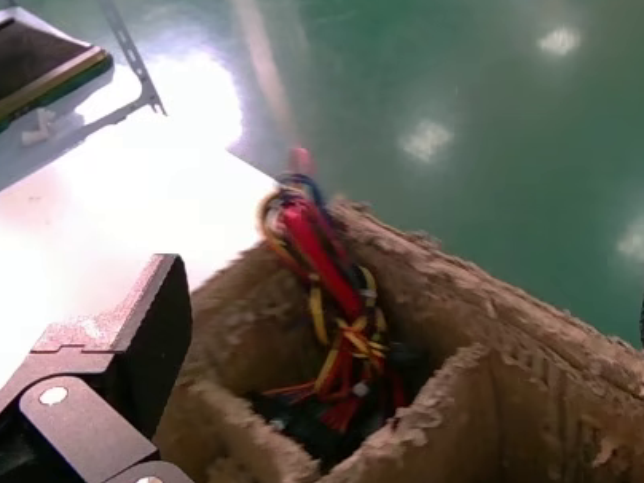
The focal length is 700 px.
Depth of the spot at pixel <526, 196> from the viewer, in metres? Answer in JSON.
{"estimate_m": 1.75}

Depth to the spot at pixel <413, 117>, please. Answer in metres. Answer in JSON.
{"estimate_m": 2.15}

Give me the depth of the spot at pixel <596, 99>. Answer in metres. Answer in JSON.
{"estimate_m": 1.95}

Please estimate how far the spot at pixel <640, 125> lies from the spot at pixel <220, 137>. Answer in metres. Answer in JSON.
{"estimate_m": 1.34}

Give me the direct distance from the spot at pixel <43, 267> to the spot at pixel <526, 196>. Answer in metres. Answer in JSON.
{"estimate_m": 1.26}

